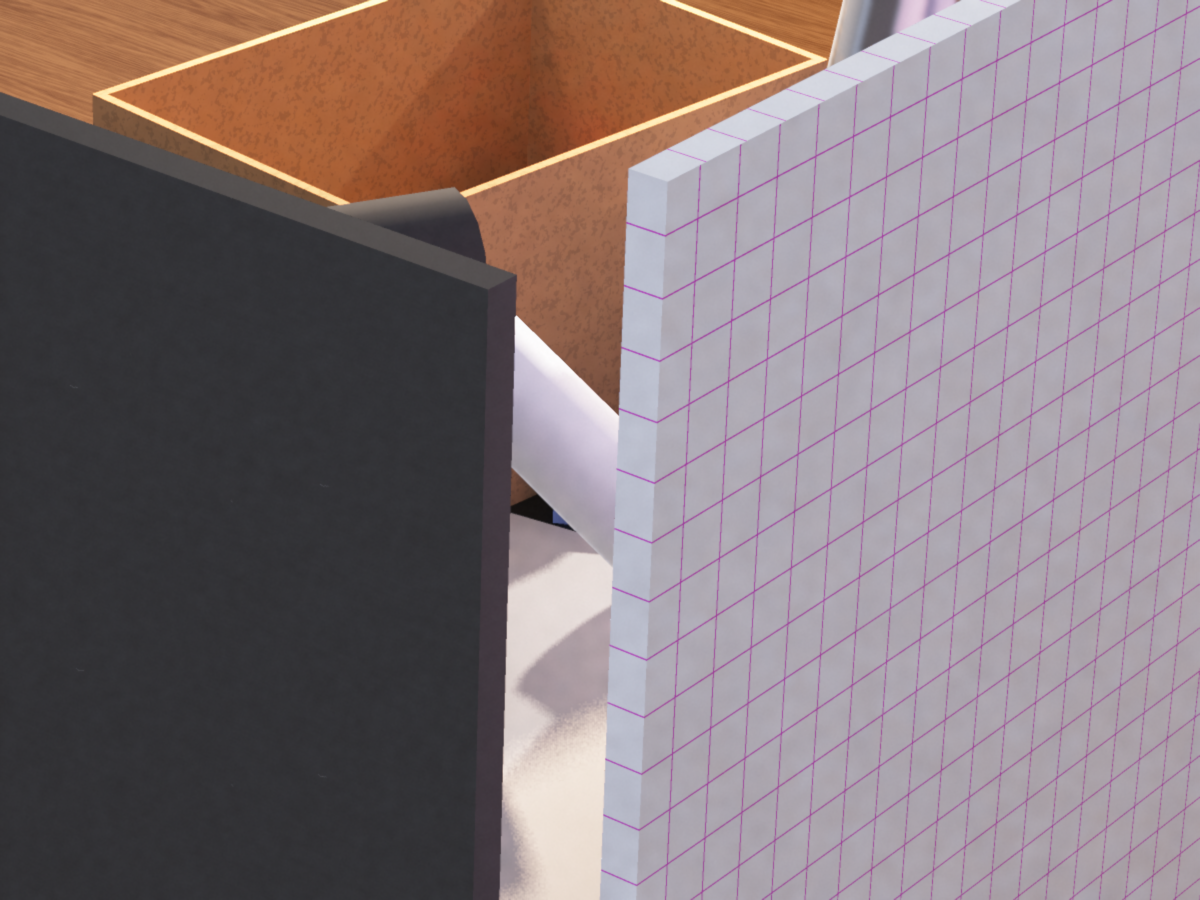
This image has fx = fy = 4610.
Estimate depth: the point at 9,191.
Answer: Its depth is about 2.14 m.
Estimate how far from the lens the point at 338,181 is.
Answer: About 2.98 m from the camera.
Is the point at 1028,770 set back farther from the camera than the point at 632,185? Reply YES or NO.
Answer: YES.
